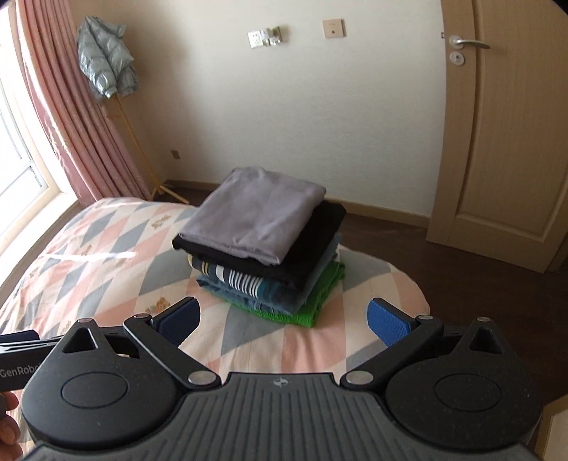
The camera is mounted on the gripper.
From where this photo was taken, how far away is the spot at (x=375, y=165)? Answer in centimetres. 127.7cm.
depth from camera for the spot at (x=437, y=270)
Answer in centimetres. 114.0cm.
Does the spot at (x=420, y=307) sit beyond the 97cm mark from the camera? No.
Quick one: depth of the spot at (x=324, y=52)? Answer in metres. 0.964m.
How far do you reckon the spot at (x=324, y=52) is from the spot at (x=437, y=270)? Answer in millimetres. 1156mm.
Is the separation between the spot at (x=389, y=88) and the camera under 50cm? No.
